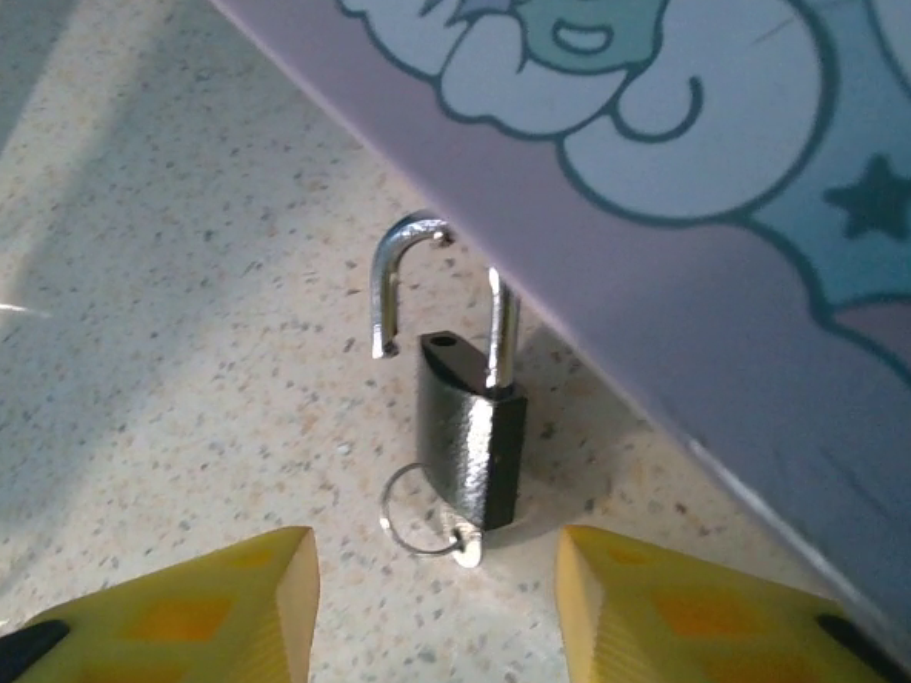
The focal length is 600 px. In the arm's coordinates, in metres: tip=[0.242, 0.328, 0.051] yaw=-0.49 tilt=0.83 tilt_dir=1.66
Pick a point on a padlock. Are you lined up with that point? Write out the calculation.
Padlock: at (471, 397)
Where the gripper would land if it went straight down: (515, 536)
Offset right in the picture ≈ -0.001 m
Offset up in the picture ≈ 0.025 m
Picture right, in the arm's axes = (cos(yaw), sin(yaw)) = (cos(-0.49), sin(-0.49)) = (0.882, -0.471)
Picture up, in the arm's axes = (-sin(yaw), cos(yaw)) = (0.471, 0.882)
Move = offset right × picture right + offset up × picture up = -0.001 × (0.882, -0.471) + 0.025 × (0.471, 0.882) = (0.011, 0.023) m
Goal = tip + move = (0.242, 0.328) + (0.011, 0.023) = (0.253, 0.351) m
Distance to move = √(0.011² + 0.023²) = 0.025 m
Lined up (within 0.02 m)? 0.025 ≥ 0.02, so no
